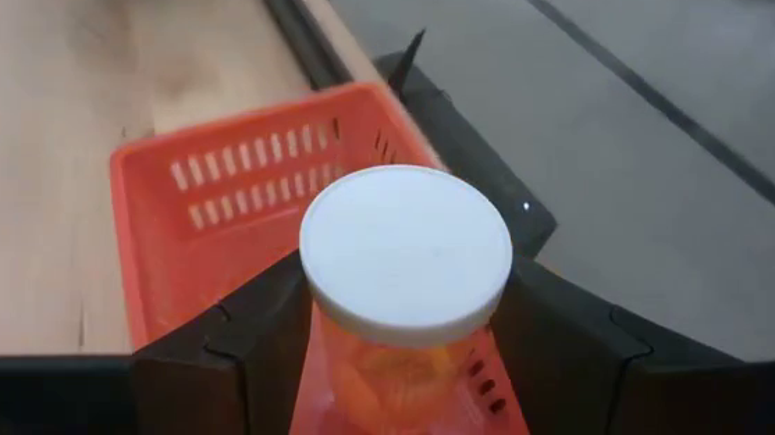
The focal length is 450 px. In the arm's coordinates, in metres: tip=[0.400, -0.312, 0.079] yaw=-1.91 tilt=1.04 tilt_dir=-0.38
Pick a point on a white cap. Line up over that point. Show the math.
White cap: pixel (405, 246)
Going straight down, the gripper lands at: (399, 264)
Error right in the picture ≈ -0.002 m
Error up in the picture ≈ -0.007 m (as if seen from straight overhead; perspective puts the point's pixel above the landing spot)
Picture right, in the arm's axes = (cos(yaw), sin(yaw)) = (cos(-1.91), sin(-1.91)) = (-0.333, -0.943)
Picture up, in the arm's axes = (-sin(yaw), cos(yaw)) = (0.943, -0.333)
Move = error right * picture right + error up * picture up = -0.002 * (-0.333, -0.943) + (-0.007) * (0.943, -0.333) = (-0.006, 0.004) m
Goal = tip + move = (0.400, -0.312) + (-0.006, 0.004) = (0.394, -0.308) m
Distance to move = sqrt((-0.006)^2 + 0.004^2) = 0.007 m
Lined up before the move (within 0.02 m)? 0.007 < 0.02, so yes
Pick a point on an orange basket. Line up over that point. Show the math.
Orange basket: pixel (217, 184)
Going straight down, the gripper lands at: (399, 264)
Error right in the picture ≈ -0.066 m
Error up in the picture ≈ 0.068 m
Picture right, in the arm's axes = (cos(yaw), sin(yaw)) = (cos(-1.91), sin(-1.91)) = (-0.333, -0.943)
Picture up, in the arm's axes = (-sin(yaw), cos(yaw)) = (0.943, -0.333)
Move = error right * picture right + error up * picture up = -0.066 * (-0.333, -0.943) + 0.068 * (0.943, -0.333) = (0.086, 0.040) m
Goal = tip + move = (0.400, -0.312) + (0.086, 0.040) = (0.486, -0.272) m
Distance to move = sqrt(0.086^2 + 0.040^2) = 0.095 m
Lined up before the move (within 0.02 m)? 0.095 >= 0.02, so no
